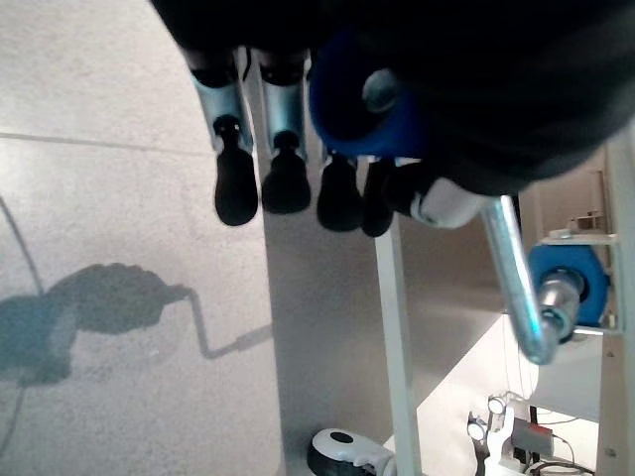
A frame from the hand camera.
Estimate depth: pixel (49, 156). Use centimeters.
approx. 36.0 cm
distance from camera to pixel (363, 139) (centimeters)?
approx. 8.5 cm
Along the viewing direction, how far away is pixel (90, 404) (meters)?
approx. 0.369 m
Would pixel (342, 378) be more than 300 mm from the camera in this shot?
yes
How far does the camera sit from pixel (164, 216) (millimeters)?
approx. 447 mm
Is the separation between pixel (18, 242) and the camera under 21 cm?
no
